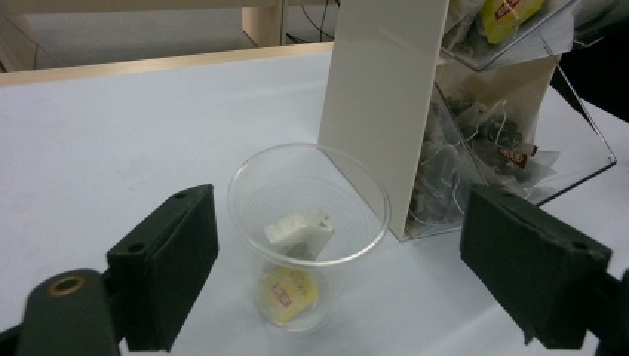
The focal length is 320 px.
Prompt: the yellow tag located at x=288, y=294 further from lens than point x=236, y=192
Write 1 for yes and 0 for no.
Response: 1

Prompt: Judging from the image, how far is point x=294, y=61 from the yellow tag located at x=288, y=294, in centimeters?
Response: It comes to 33.8 cm.

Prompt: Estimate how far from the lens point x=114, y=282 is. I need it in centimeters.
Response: 6.3 cm.

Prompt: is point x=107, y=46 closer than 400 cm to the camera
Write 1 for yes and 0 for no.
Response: 1

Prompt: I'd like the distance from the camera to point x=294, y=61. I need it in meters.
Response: Looks like 0.439 m.

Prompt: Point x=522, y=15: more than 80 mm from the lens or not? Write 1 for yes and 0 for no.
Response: 1

